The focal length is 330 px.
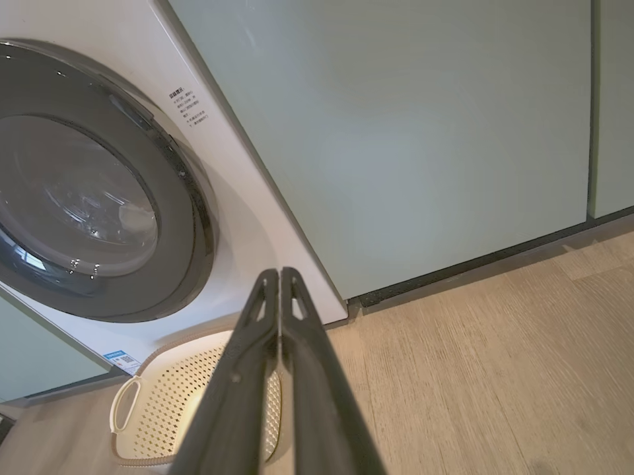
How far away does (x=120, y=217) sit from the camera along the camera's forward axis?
515 mm

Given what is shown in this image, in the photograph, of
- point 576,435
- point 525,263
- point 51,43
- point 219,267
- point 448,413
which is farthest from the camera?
point 525,263

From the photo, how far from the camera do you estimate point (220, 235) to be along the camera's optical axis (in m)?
0.526

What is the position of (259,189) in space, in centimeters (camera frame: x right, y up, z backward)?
(-8.5, 7.2, -47.5)

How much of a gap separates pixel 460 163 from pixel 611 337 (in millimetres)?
329

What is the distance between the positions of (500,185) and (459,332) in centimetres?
25.7

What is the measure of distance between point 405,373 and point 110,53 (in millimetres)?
635

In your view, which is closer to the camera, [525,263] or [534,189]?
[534,189]

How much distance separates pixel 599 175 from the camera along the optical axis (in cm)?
49.7

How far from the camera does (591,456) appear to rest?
40.2cm

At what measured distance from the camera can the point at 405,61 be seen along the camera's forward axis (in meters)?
0.387

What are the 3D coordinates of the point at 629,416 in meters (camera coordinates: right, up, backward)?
(0.383, -0.220, -0.415)

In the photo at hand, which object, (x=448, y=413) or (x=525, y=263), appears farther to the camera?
(x=525, y=263)

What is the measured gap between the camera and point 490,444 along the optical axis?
45.0 centimetres

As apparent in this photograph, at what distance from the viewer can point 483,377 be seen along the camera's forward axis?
1.698ft

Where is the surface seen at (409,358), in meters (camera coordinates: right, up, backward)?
(0.160, -0.212, -0.586)

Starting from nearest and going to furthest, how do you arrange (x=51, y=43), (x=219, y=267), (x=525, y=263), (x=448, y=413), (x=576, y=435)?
(x=51, y=43), (x=576, y=435), (x=448, y=413), (x=219, y=267), (x=525, y=263)

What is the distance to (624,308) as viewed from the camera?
1.672 ft

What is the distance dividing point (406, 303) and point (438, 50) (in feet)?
1.495

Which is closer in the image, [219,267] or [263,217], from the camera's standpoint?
[263,217]

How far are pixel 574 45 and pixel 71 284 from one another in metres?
0.845

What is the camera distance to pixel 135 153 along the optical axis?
0.402 metres

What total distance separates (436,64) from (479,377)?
450mm
